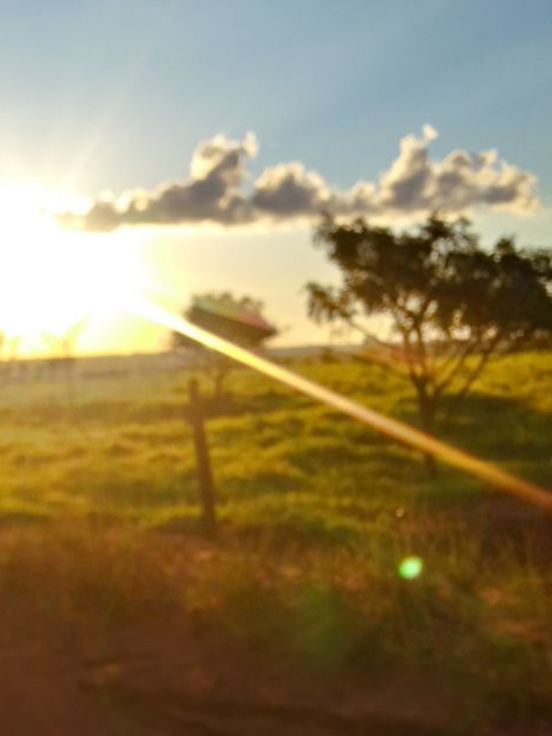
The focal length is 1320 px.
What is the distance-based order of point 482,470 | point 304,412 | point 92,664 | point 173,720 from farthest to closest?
1. point 304,412
2. point 482,470
3. point 92,664
4. point 173,720

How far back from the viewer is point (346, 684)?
7.91m

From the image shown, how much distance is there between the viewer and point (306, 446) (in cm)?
3052

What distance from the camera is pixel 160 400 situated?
58.6m

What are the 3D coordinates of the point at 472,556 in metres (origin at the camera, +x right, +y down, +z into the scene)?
(1.46, 1.42, 9.93)

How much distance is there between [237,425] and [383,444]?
341 inches

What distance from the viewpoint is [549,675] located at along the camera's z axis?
23.1 ft

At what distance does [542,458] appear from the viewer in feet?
89.0

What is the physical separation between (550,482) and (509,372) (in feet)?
83.5

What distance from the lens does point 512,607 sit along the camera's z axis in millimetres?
8530

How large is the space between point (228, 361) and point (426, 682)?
44.5 m

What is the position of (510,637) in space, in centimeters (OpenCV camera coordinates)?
(136, 157, 774)

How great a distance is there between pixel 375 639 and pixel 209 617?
5.56ft

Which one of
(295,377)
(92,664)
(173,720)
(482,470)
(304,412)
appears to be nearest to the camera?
(173,720)

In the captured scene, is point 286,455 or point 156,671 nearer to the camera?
point 156,671

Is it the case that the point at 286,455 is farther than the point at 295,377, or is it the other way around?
the point at 295,377

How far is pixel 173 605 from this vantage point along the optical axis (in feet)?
34.2

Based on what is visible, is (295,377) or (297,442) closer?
(297,442)

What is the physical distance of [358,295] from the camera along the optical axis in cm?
2579

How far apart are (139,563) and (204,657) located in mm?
2336

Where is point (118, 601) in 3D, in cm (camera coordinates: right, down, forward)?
(-128, 189, 1056)

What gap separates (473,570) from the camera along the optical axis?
962 cm

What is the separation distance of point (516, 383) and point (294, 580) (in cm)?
3436
